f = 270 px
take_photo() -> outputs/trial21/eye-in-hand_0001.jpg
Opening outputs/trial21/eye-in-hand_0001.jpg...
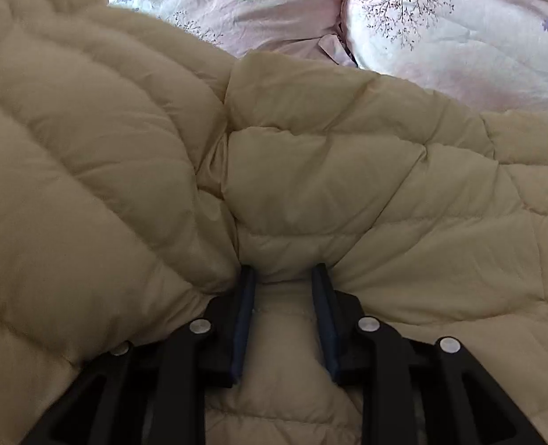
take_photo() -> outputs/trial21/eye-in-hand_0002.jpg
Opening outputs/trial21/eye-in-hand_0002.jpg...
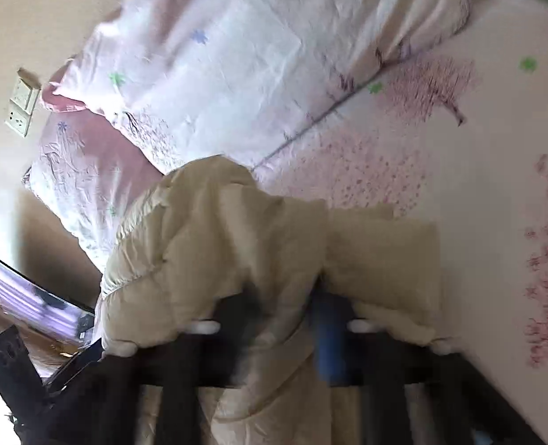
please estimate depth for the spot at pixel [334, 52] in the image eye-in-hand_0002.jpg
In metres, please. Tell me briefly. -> Maybe 0.262 m.
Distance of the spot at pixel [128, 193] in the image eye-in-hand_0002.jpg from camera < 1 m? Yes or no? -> yes
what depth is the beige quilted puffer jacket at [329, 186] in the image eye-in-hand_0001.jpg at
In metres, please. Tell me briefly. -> Estimated at 0.098 m.
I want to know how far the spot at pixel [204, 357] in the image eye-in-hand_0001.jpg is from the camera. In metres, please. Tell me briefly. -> 0.067 m from the camera.
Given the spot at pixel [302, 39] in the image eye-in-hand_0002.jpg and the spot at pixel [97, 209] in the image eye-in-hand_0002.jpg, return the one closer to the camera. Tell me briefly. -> The closer one is the spot at pixel [302, 39] in the image eye-in-hand_0002.jpg.
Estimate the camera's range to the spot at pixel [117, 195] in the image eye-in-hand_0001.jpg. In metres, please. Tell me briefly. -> About 0.073 m.
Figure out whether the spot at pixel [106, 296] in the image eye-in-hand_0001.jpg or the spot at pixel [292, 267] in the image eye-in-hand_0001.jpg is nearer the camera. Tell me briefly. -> The spot at pixel [106, 296] in the image eye-in-hand_0001.jpg.
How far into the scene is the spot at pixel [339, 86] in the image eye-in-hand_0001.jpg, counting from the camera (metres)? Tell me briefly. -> Roughly 0.104 m from the viewpoint.
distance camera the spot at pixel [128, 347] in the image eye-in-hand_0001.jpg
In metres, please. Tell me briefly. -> 0.067 m, roughly.
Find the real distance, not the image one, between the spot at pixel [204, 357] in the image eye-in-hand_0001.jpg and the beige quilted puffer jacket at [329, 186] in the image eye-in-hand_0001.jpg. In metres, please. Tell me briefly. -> 0.071 m or so.
